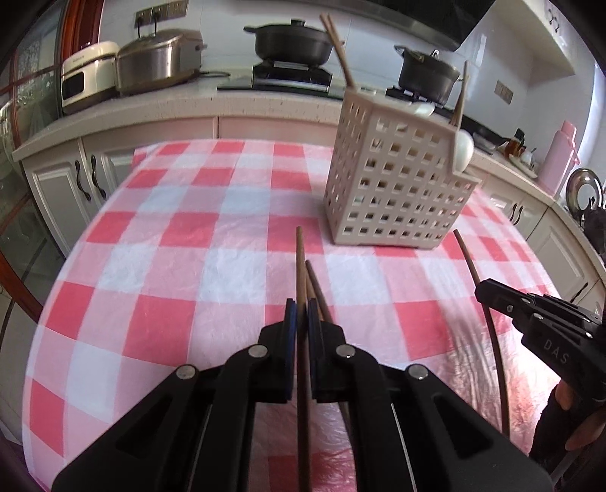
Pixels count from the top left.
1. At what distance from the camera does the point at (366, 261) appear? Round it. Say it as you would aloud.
twenty-three centimetres
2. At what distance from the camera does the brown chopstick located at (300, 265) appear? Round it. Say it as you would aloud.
fifteen centimetres
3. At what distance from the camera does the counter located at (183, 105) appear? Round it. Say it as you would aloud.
thirty-four centimetres
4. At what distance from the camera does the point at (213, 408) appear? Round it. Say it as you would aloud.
five centimetres
